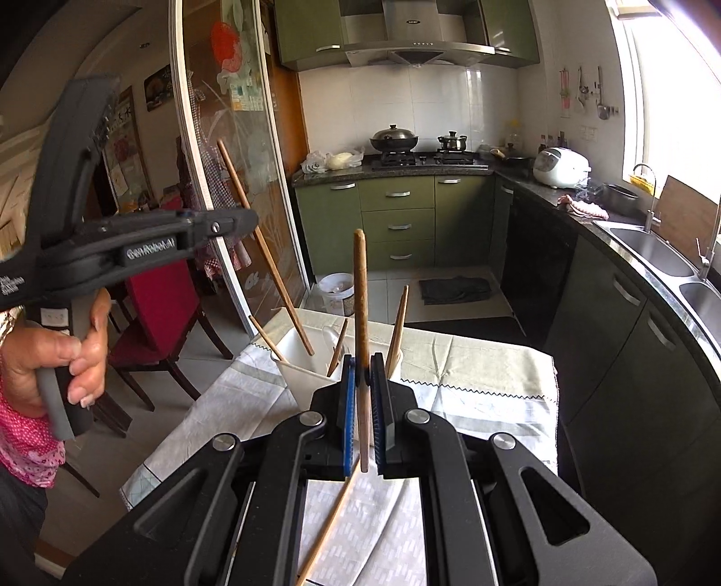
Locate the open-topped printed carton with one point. Not in frame
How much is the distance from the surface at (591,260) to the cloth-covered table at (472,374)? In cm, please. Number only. 69.3
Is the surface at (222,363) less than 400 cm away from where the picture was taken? Yes
